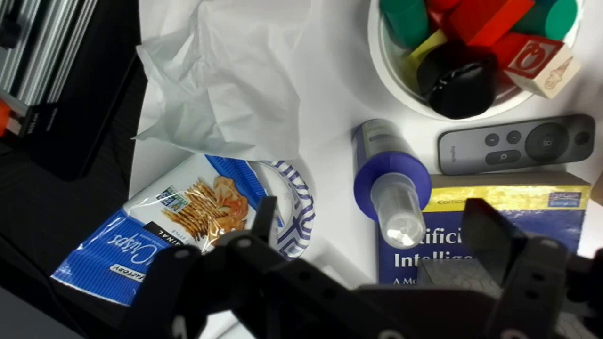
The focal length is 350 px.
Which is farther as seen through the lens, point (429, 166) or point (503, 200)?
point (429, 166)

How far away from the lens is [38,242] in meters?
1.563

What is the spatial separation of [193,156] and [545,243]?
10.76 inches

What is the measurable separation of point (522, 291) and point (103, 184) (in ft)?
5.211

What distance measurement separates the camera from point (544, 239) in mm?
118

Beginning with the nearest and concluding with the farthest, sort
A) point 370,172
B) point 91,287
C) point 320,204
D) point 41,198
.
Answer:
point 370,172
point 91,287
point 320,204
point 41,198

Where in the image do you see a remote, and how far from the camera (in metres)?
(516,144), 0.333 metres

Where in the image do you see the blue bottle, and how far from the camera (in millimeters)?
(386,160), 224 millimeters

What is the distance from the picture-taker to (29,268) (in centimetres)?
165.1

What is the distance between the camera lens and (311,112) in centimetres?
35.1

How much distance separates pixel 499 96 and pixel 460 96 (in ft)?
0.168

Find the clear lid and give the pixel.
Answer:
(400,214)

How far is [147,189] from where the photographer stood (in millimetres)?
305

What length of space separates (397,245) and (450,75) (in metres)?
0.136

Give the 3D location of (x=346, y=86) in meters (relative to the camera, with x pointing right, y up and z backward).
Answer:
(0.041, 0.083, -0.339)

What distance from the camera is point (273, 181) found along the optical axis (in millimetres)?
382

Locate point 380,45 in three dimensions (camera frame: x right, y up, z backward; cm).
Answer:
(6.2, 10.1, -27.9)

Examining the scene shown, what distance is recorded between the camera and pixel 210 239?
340mm

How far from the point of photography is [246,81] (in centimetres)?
31.9

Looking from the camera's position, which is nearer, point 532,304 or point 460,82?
point 532,304
